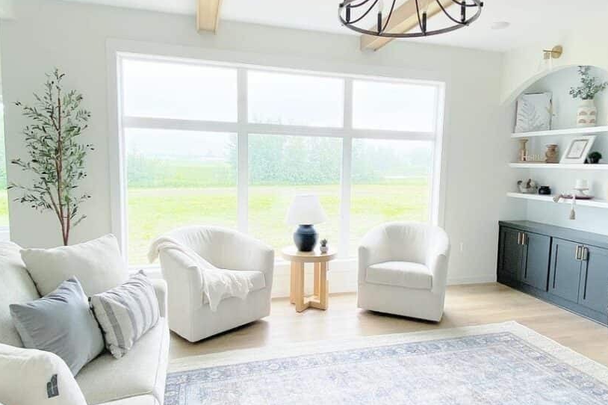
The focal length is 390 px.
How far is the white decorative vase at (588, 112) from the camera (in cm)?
376.2
